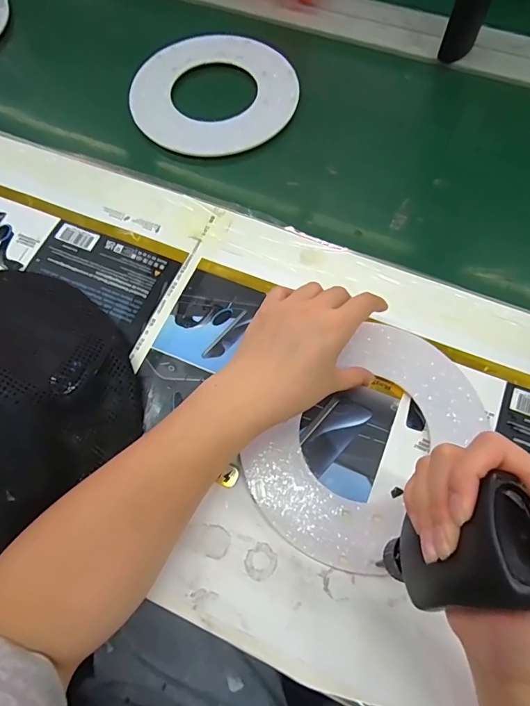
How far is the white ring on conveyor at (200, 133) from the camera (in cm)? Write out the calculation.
Opposite edges: (128, 95), (299, 95)
Real size ≈ 20.0 cm
Apparent size = 299 − 128 = 171 px
Focal length ≈ 430 px
Distance from the camera = focal length × real size / apparent size = 430 × 20.0 / 171 = 50.3 cm
